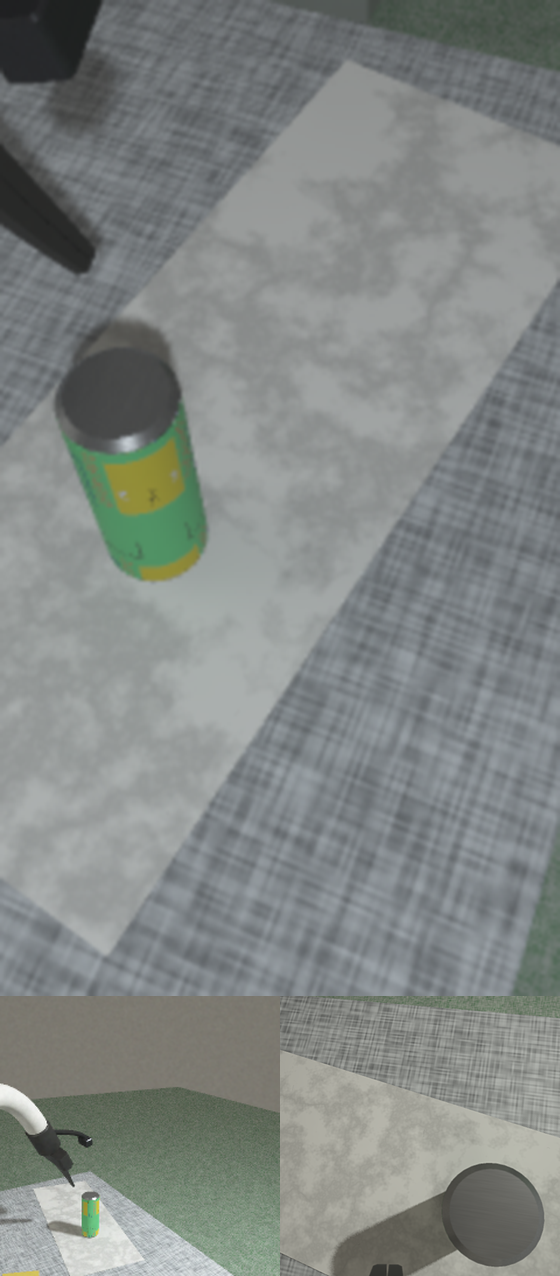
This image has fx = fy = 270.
Query: Which is closer: the can located at (493, 1215), the surface at (328, 1096)?
Result: can located at (493, 1215)
Query: Distance of the surface at (538, 1178) from the lens in mm? Leave out the unit.
Result: 273
Query: Out of the surface at (483, 1072) and the surface at (412, 1249), which is closer in?
Result: surface at (412, 1249)
Query: Camera-to-surface at (397, 1194) range in mm? Leave out the unit.
Result: 280
Query: Give me the direct distance from the can located at (493, 1215) to the surface at (483, 1072). I need it in mm. Leave out the unit.
Result: 204
Query: How far away does the surface at (334, 1010) sit from the point where this was shot in mm? Leave out the unit.
Result: 347
